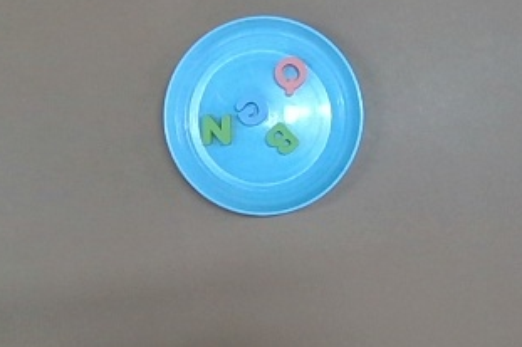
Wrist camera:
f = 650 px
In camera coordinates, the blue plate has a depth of 661 millimeters.
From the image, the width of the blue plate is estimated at 197 millimeters.
